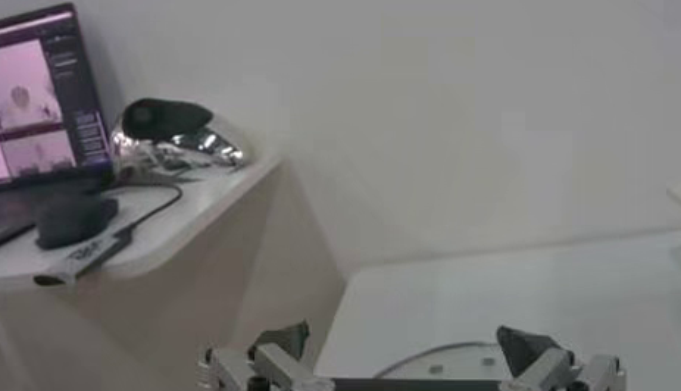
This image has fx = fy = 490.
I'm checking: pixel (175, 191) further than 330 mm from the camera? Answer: yes
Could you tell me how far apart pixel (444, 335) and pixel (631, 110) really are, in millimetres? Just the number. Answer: 381
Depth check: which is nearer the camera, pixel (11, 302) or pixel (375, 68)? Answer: pixel (375, 68)
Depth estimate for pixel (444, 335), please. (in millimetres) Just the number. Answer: 542
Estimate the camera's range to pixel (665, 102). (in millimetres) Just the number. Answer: 589
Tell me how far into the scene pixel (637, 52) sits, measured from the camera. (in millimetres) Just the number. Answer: 578
